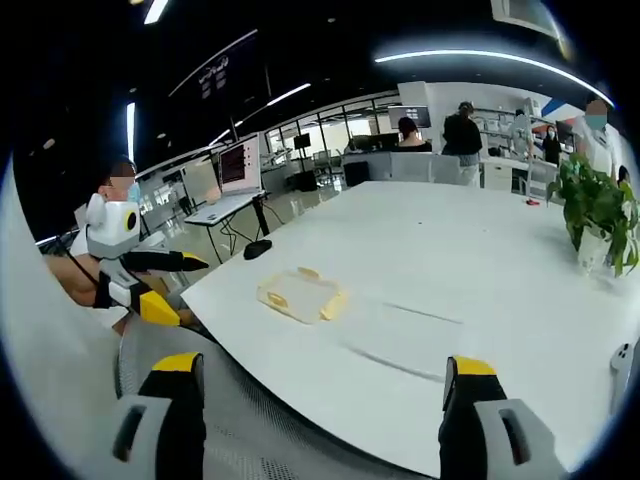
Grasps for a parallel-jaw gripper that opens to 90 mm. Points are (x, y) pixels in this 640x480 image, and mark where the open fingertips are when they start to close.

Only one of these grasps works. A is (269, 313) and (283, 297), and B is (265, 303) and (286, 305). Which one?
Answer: A

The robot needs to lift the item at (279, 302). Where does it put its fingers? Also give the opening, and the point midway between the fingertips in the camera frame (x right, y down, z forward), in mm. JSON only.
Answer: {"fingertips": [[271, 317], [288, 296]], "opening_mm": 60, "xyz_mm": [-79, 100, 395]}

